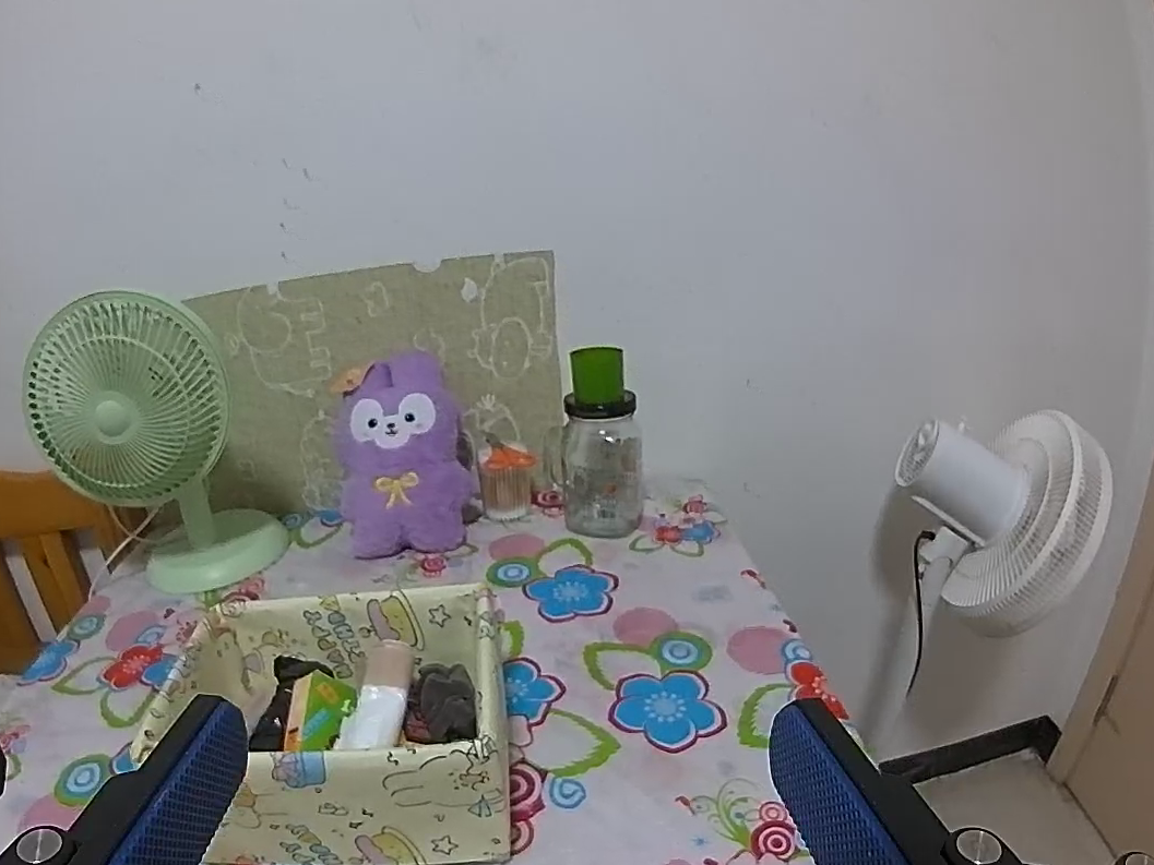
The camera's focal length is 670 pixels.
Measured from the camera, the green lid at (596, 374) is 62 centimetres away.
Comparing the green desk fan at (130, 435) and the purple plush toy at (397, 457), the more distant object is the purple plush toy.
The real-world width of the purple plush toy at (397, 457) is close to 13 centimetres.
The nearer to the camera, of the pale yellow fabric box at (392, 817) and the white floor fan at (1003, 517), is the pale yellow fabric box.
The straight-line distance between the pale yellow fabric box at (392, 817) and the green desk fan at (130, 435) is 42 centimetres.
